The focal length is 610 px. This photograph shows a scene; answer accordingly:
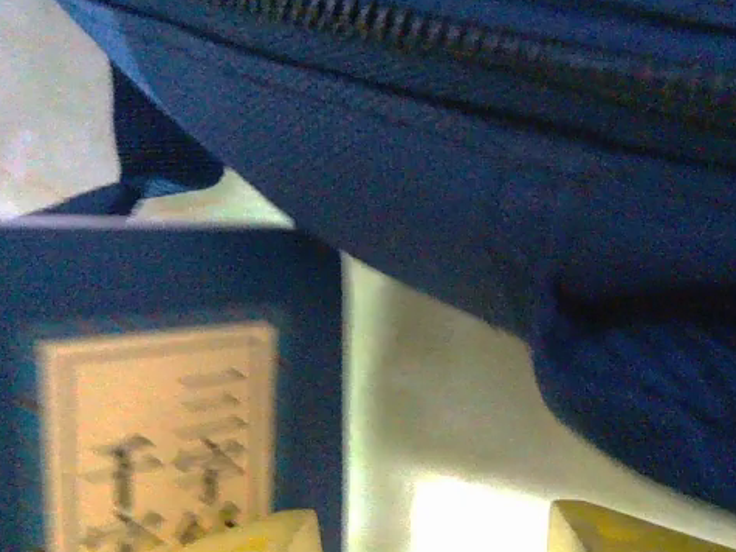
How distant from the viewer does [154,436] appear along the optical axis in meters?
0.082

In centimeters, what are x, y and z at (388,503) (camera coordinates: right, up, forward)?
(0.4, -4.7, 12.2)

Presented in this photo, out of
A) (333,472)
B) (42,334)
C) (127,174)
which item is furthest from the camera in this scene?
(127,174)

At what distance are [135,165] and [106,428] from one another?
6.5 centimetres

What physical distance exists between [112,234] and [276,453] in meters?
0.040

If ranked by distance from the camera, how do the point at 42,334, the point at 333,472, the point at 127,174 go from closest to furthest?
the point at 42,334, the point at 333,472, the point at 127,174

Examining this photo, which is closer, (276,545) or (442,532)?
(276,545)

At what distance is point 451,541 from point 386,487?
17 millimetres

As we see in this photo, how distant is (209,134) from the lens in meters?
0.078

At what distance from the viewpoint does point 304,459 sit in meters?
0.097

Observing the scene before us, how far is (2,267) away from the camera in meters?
0.071

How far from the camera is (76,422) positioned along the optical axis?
0.076 m

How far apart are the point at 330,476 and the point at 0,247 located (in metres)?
0.059

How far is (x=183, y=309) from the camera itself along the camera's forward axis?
3.28 inches

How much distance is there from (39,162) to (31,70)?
0.020m

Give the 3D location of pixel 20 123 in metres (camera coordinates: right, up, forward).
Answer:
(-0.079, 0.035, 0.145)

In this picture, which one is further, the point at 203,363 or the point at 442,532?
the point at 442,532

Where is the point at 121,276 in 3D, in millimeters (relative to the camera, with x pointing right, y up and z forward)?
(-30, 0, 78)

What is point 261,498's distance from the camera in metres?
0.091

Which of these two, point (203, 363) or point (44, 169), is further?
point (44, 169)

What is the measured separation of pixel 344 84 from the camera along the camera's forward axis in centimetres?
6.5

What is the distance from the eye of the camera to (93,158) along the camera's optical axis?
13.9cm
